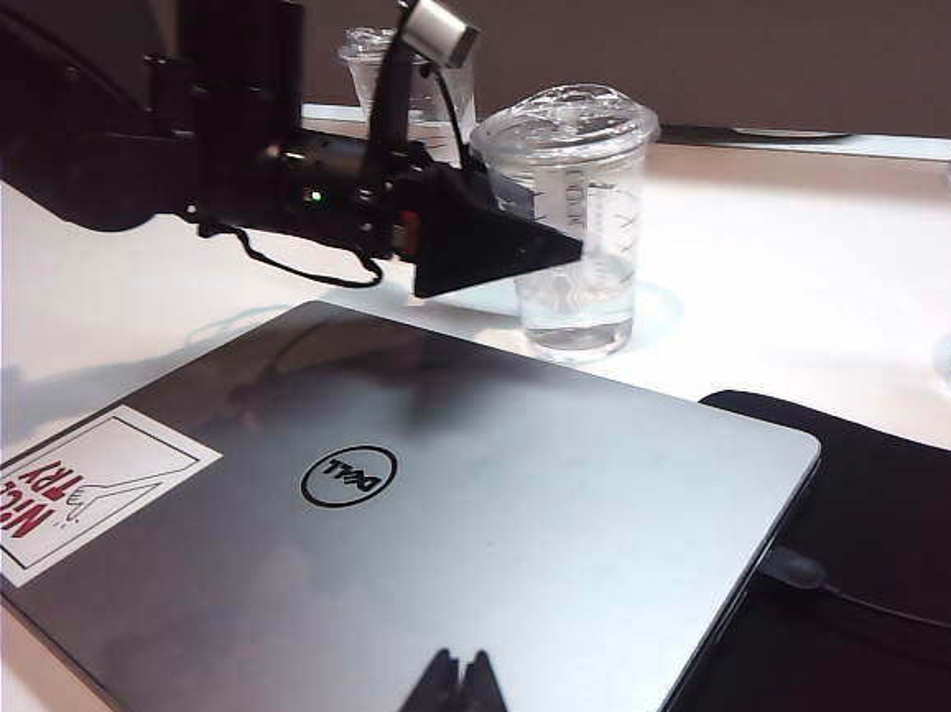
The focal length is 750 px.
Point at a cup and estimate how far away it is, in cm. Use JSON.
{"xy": [568, 143], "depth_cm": 34.4}
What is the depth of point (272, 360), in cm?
40.4
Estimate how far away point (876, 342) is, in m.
0.41
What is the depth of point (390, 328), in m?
0.42
